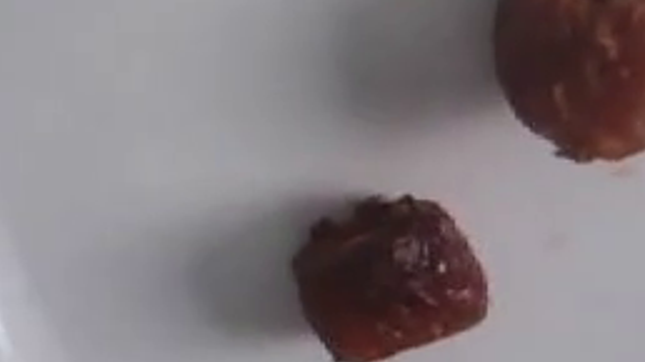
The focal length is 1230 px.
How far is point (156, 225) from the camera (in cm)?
17.1
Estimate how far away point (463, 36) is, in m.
0.169
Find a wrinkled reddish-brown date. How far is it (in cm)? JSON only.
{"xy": [391, 275], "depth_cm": 16.2}
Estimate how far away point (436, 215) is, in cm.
16.8
